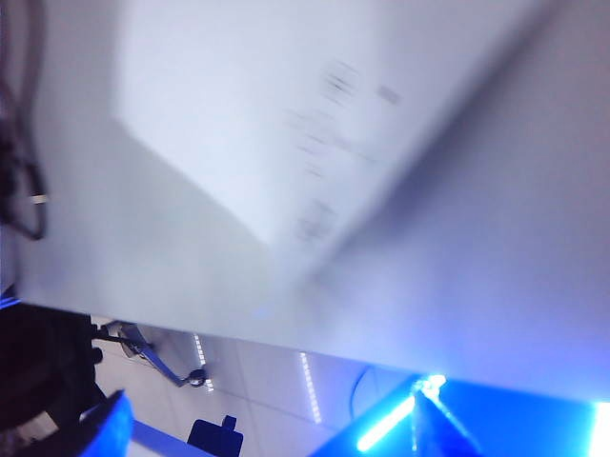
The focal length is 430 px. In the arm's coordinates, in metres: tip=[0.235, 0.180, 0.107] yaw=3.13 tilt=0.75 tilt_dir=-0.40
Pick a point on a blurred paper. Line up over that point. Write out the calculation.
Blurred paper: pixel (287, 106)
Where the gripper would land: (435, 287)
Gap right in the picture ~ -0.071 m
Gap up in the picture ~ 0.060 m
Picture right, in the arm's axes = (cos(yaw), sin(yaw)) = (cos(3.13), sin(3.13)) = (-1.000, 0.012)
Picture up, in the arm's axes = (-sin(yaw), cos(yaw)) = (-0.012, -1.000)
Move = gap right * picture right + gap up * picture up = -0.071 * (-1.000, 0.012) + 0.060 * (-0.012, -1.000) = (0.070, -0.061) m
New position = tip + move = (0.235, 0.180) + (0.070, -0.061) = (0.305, 0.119) m
Length of the move = sqrt(0.070**2 + (-0.061)**2) = 0.093 m
Lined up already (within 0.02 m)? 0.093 >= 0.02, so no
